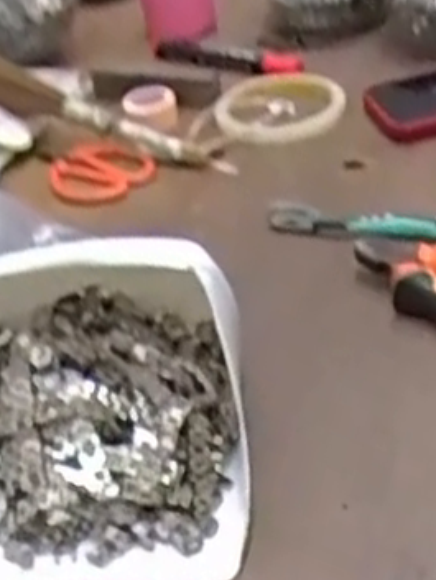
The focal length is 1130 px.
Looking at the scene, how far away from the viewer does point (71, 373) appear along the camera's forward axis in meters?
0.55

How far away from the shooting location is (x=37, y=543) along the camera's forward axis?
0.51m

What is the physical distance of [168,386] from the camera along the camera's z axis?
552mm

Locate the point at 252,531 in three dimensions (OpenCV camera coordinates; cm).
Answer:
(1.5, 11.0, 50.6)

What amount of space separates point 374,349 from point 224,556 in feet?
0.53

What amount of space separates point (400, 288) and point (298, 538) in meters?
0.19

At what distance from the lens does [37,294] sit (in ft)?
2.03

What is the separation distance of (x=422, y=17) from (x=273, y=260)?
305 mm

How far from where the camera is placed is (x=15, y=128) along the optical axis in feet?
2.84

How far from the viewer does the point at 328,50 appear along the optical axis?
0.94 m

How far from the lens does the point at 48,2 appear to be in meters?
0.95

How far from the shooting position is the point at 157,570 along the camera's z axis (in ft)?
1.65

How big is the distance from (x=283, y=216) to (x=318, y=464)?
0.749 feet

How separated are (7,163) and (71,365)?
34.1cm

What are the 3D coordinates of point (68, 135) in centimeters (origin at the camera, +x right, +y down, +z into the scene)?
(-10.8, -11.1, 86.0)

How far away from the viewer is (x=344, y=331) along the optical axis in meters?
0.62

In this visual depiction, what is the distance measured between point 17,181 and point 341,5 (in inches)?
12.43

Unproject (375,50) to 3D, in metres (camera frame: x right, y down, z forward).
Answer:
(0.129, -0.195, 0.937)
